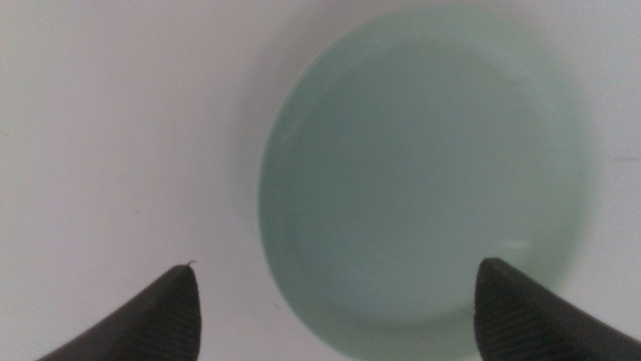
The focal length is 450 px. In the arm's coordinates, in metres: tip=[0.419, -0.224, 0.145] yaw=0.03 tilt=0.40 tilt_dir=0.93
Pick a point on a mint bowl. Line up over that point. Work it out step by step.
Mint bowl: pixel (420, 170)
Spot straight below the gripper: (275, 226)
Error right in the picture ~ 0.080 m
Error up in the picture ~ 0.024 m
Picture right, in the arm's axes = (cos(yaw), sin(yaw)) = (cos(0.03), sin(0.03)) = (1.000, 0.030)
Picture up, in the arm's axes = (-sin(yaw), cos(yaw)) = (-0.030, 1.000)
Move = error right * picture right + error up * picture up = 0.080 * (1.000, 0.030) + 0.024 * (-0.030, 1.000) = (0.079, 0.026) m
Goal = tip + move = (0.419, -0.224) + (0.079, 0.026) = (0.498, -0.198) m
Length of the move = sqrt(0.079**2 + 0.026**2) = 0.083 m
Lined up before the move (within 0.02 m)? 0.083 >= 0.02, so no
